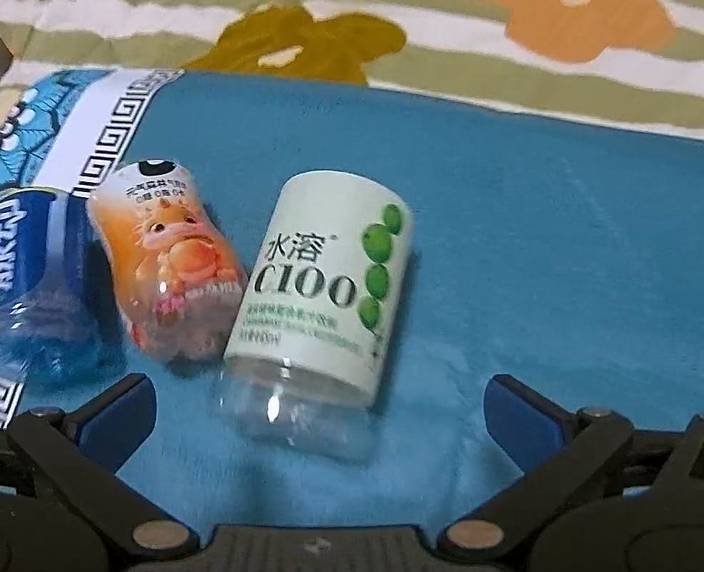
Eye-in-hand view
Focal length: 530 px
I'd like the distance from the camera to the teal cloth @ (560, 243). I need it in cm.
26.3 centimeters
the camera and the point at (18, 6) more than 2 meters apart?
no
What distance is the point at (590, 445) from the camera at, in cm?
8.0 centimeters
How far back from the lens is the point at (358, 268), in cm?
20.3 centimeters
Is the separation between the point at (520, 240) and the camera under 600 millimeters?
yes
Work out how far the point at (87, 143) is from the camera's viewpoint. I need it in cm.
31.7 centimeters
